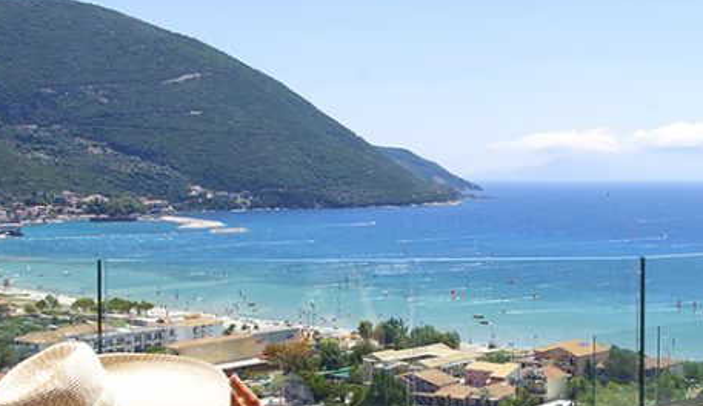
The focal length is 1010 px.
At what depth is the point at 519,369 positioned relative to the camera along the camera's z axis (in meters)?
3.40

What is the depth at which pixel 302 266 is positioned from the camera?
3453mm

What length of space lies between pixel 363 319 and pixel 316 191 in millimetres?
51224

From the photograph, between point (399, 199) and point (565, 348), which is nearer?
point (565, 348)

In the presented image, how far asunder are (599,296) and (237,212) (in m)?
46.5

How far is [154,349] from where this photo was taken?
139 inches

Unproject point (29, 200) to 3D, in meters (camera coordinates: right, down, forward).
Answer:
(-12.29, 0.03, 41.93)

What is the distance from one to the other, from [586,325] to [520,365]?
0.95 feet

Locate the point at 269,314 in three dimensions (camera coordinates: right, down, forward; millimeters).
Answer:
(-266, 381, 3464)

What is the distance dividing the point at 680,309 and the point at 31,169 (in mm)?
42367

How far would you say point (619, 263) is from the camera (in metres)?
3.49

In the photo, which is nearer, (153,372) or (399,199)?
(153,372)

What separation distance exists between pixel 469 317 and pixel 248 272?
2.60ft

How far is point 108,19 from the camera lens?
59.2m

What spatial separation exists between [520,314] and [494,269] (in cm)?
18

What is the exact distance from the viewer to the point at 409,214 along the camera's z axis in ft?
214

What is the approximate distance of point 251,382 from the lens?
10.1ft

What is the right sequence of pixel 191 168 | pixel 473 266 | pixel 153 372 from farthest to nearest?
pixel 191 168
pixel 473 266
pixel 153 372

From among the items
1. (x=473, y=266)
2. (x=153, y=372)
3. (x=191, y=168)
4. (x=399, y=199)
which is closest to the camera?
(x=153, y=372)

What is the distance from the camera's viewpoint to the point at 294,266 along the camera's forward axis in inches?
137

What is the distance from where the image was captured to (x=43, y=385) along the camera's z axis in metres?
1.52

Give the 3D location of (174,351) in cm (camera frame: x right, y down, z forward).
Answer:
(-57, 49, 341)
